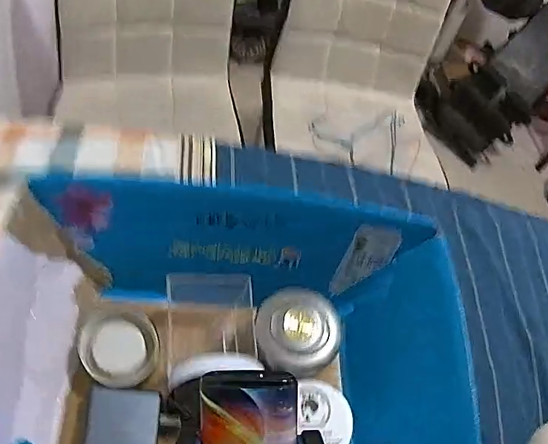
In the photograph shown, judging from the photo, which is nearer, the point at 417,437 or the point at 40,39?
the point at 417,437

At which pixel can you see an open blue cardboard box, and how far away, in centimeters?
[399, 353], 34.7 centimeters

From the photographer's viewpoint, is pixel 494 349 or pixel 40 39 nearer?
pixel 494 349

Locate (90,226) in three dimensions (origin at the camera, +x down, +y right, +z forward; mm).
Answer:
(-1, -143, 338)

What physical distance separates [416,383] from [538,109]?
227.9 centimetres

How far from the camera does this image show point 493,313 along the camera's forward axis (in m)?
0.467

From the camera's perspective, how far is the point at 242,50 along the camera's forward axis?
71.94 inches

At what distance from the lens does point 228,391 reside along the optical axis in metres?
0.103

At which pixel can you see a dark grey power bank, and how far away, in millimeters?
[124,428], 288 millimeters

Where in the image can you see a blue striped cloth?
(540,339)

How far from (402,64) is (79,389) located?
1.095m

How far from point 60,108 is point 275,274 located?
80.4cm

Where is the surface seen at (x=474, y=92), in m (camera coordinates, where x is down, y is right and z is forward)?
(-0.561, 0.804, 1.681)

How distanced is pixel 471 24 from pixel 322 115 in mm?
1602

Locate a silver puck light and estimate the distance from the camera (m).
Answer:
[298, 331], 0.337 m

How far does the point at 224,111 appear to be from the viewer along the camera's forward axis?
39.92 inches

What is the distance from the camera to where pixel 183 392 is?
29.9 centimetres

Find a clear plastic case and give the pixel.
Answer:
[209,294]

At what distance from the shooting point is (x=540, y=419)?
405mm

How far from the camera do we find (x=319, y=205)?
34.7 cm

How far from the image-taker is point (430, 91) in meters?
1.882

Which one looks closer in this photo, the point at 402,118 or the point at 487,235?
the point at 487,235
